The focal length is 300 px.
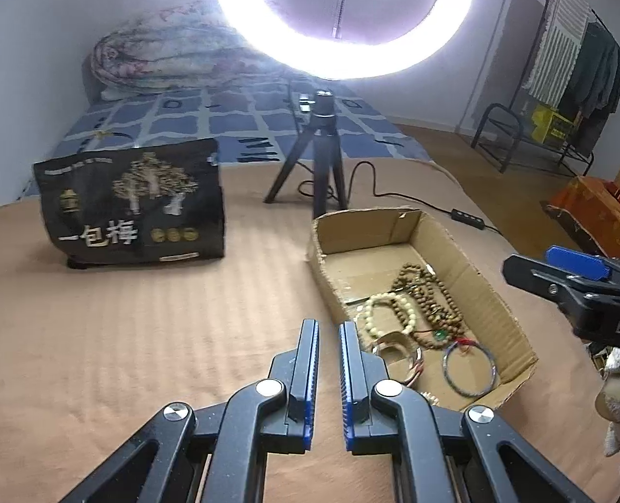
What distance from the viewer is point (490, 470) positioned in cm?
4.3

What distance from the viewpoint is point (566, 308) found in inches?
3.98

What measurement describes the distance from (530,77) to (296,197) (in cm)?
185.4

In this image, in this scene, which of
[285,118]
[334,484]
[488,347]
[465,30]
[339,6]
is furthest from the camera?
[465,30]

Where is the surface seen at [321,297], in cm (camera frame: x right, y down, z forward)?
(1.4, 5.3, 34.3)

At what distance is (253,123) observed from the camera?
2.309ft

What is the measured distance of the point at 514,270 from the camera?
0.482ft

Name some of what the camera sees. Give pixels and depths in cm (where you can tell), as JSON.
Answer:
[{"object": "brown bead necklace", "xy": [429, 297]}, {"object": "shallow cardboard box", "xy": [469, 270], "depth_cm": 32.8}, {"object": "black tripod", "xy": [324, 156], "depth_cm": 34.3}, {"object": "black snack bag", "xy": [131, 209], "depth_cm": 29.5}, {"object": "cream bead bracelet", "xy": [387, 314]}, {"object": "blue bangle", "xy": [470, 370]}]

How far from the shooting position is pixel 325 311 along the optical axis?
329 millimetres

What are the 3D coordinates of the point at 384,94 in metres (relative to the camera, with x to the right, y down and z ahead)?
(0.450, -0.976, 1.635)

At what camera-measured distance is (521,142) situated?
6.335 feet

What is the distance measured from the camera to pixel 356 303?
33.5 cm

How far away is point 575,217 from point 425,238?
1.529 meters

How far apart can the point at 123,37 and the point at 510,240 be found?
65.15 inches

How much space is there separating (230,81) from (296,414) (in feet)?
3.607

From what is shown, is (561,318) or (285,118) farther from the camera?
(285,118)

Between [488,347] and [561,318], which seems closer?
[488,347]

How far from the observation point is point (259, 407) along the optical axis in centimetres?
7.0
